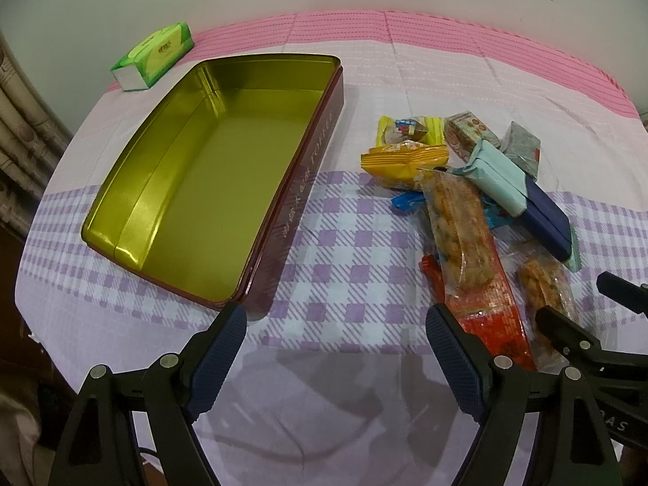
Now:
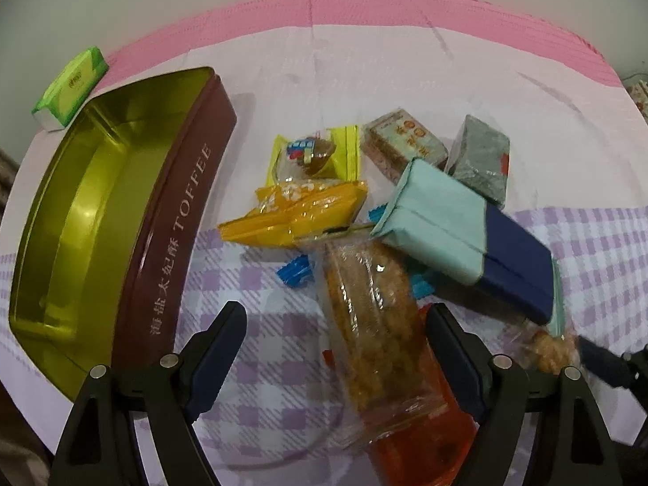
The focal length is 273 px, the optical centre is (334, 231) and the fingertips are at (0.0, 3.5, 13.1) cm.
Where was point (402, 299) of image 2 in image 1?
[479, 215]
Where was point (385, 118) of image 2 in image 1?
[459, 115]
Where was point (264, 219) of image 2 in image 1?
[393, 157]
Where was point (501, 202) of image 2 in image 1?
[535, 177]
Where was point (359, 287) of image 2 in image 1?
[456, 201]
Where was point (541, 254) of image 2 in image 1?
[562, 215]
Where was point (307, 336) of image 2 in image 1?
[408, 249]
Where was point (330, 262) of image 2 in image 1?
[440, 183]
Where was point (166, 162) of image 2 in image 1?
[312, 112]
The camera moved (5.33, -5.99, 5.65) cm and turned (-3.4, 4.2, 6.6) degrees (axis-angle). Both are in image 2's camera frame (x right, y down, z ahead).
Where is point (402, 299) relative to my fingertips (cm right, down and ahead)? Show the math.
Same point in image 1: (479, 215)
Lens distortion: significant, but it mostly cancels in the depth
Corrected for the turn = (479, 215) rotated by (3.4, -4.2, -6.6) degrees = (452, 185)
Shift in y = 185 - 299 = -114 px
Pixels from centre = 185 - 231 = -46 px
Depth = (focal length * move down - pixels from centre * move ahead) / shift = (273 * (-5.99) - (-46) * 5.65) / (-114) = (-1635.27 - (-259.9)) / (-114) = -1375.37 / (-114) = 12.1 cm
Right of the camera = (x - centre x) * depth / focal length = (402 - 334) * 12.1 / 273 = 3.0 cm
Down from the camera = (y - centre y) * depth / focal length = (299 - 231) * 12.1 / 273 = 3.0 cm
From the fingertips = (right, down, depth) - fingertips = (3.0, 3.0, 12.1) - (0.0, 3.5, 13.1) = (3.0, -0.5, -1.0) cm
If I closed now, would that point be between the fingertips? maybe
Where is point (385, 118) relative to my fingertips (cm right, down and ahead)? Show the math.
Same point in image 1: (459, 115)
Lens distortion: too large to triangulate
Depth: about 16.0 cm
Right of the camera: about 3.2 cm
Down from the camera: about -7.1 cm
From the fingertips = (right, down, depth) - fingertips = (3.2, -7.1, 16.0) - (0.0, 3.5, 13.1) = (3.2, -10.6, 2.9) cm
If I closed now, would that point be between the fingertips? no
